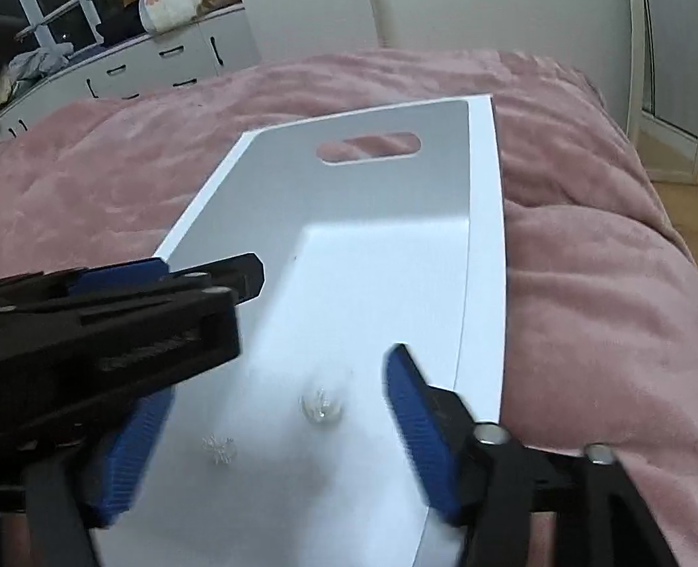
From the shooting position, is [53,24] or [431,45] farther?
[53,24]

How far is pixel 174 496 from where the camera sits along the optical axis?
0.20m

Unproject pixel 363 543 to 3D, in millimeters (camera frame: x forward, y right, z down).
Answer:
(176, 13, 132)

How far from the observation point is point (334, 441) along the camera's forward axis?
218 mm

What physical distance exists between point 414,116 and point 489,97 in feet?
0.17

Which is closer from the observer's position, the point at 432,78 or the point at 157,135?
the point at 432,78

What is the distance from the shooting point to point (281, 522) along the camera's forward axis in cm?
19.1

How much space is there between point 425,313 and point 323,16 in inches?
42.24

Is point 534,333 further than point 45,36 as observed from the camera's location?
No

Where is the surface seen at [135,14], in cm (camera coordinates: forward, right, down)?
(140.5, -96.4, -126.7)

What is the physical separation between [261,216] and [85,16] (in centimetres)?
274.6

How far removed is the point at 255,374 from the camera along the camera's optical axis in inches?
10.11

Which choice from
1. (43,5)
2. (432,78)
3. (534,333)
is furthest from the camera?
(43,5)

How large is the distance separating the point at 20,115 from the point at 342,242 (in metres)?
2.14

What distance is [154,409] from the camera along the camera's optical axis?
0.300 feet

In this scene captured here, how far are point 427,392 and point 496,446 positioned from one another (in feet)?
0.08

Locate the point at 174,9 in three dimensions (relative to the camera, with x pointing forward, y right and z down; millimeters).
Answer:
(1231, -657, -1088)

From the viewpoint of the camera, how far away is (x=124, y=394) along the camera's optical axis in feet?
0.25

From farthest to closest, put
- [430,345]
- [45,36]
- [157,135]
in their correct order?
[45,36] → [157,135] → [430,345]

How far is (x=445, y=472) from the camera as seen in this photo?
0.08 m

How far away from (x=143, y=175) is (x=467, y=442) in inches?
20.89

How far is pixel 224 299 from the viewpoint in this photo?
3.95 inches

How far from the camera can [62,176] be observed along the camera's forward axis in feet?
1.72
